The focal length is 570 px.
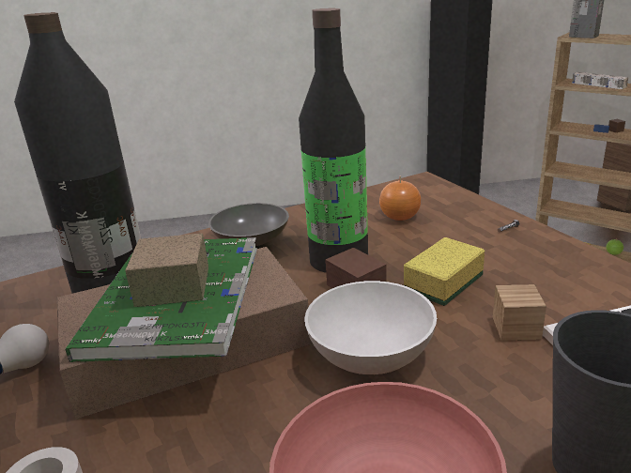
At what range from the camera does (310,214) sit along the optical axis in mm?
685

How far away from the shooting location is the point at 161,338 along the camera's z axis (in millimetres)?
488

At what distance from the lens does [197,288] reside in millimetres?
531

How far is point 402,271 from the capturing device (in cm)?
69.6

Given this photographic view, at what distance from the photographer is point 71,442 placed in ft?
1.591

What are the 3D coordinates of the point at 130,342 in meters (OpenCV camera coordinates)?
(-0.154, 0.088, 0.487)

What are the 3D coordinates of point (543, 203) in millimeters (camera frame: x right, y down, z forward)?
(1050, -154, 2563)

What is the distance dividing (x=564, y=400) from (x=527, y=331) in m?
0.185

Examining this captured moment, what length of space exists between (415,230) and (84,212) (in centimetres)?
42.4

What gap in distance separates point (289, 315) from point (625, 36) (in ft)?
7.303

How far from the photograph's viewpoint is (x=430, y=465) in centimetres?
42.5

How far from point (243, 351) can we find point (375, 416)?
0.154 m

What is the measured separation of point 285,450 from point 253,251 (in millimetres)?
266

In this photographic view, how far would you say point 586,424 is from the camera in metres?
0.365

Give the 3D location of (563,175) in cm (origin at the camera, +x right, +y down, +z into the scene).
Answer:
(108.3, -26.4, 241.8)

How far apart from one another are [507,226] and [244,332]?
0.419 meters

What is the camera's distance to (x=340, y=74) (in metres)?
0.620

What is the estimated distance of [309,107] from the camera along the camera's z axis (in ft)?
2.065

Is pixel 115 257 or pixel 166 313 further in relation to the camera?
pixel 115 257
